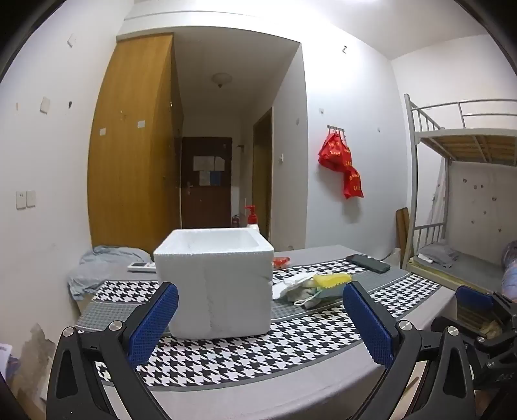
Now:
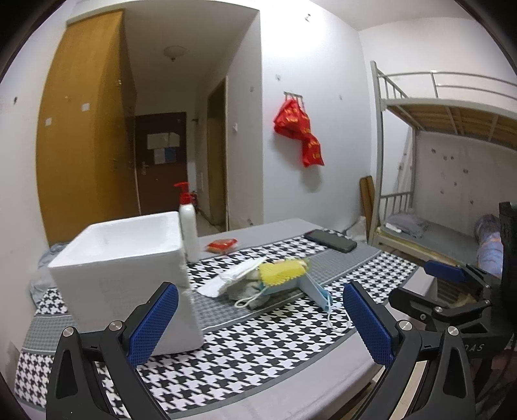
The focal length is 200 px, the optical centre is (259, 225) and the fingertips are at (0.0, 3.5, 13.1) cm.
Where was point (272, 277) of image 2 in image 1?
[327, 281]
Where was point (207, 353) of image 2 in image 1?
[272, 337]
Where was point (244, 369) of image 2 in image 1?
[301, 348]
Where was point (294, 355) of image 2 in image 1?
[340, 340]
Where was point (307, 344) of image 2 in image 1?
[349, 334]
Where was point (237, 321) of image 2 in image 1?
[294, 316]
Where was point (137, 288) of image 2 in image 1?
[233, 278]
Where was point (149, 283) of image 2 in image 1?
[244, 274]
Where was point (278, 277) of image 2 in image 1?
[332, 281]
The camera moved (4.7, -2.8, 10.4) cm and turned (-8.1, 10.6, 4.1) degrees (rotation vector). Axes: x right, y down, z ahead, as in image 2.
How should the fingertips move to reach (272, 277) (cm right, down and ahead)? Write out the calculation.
In image 1: (327, 281)
Lens distortion: too large to triangulate
Depth ≈ 29.5 cm
Right of the camera ≈ 2.0 cm
Down from the camera ≈ 7.9 cm
From the fingertips = (right, down, depth) − fingertips = (2.0, 7.9, 29.5) − (0.0, 3.5, 13.1) = (2.0, 4.4, 16.4) cm
Between the fingers? no
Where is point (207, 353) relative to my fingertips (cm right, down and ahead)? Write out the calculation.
In image 1: (272, 337)
Lens distortion: too large to triangulate
Depth ≈ 23.1 cm
Right of the camera ≈ -7.3 cm
Down from the camera ≈ 18.0 cm
From the fingertips = (right, down, depth) − fingertips = (-7.3, 18.0, 23.1) − (0.0, 3.5, 13.1) = (-7.3, 14.5, 10.0) cm
Between the fingers? no
